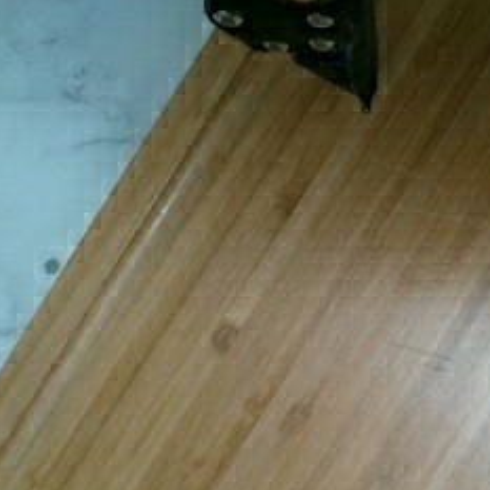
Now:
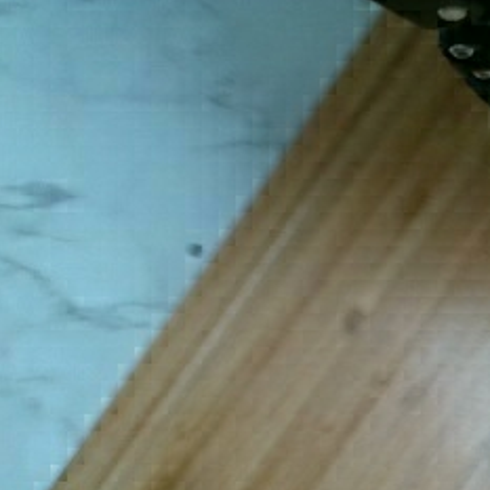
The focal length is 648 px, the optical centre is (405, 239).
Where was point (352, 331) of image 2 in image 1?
[222, 348]
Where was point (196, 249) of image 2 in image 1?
[50, 263]
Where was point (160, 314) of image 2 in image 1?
[13, 341]
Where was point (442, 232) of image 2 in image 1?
[320, 229]
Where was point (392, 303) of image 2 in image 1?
[267, 313]
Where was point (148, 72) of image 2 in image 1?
out of view
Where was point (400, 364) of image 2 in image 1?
[279, 381]
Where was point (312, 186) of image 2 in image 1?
[172, 185]
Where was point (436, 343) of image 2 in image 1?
[318, 354]
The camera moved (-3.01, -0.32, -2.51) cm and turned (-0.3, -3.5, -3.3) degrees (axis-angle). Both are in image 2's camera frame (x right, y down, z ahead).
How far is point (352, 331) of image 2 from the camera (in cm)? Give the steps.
Match in image 1: (222, 348)
Lens distortion: small
With the camera's turn undone = (222, 348) rotated by (0.3, 3.5, 3.3) degrees = (258, 333)
Disparity in x = 258 - 352 = -94 px
Pixels from centre = 258 - 405 = -147 px
Depth = (focal length · move right - pixels from centre · move ahead) / disparity = (648 · (-3.01) - (-147) · (-2.51)) / (-94) = (-1950.48 - 368.97) / (-94) = -2319.45 / (-94) = 24.7 cm
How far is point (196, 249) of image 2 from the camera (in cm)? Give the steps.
Match in image 1: (50, 263)
Lens distortion: small
With the camera's turn undone = (50, 263) rotated by (0.3, 3.5, 3.3) degrees = (99, 240)
Disparity in x = 99 - 196 = -97 px
Pixels from centre = 99 - 405 = -306 px
Depth = (focal length · move right - pixels from centre · move ahead) / disparity = (648 · (-3.01) - (-306) · (-2.51)) / (-97) = (-1950.48 - 768.06) / (-97) = -2718.54 / (-97) = 28.0 cm
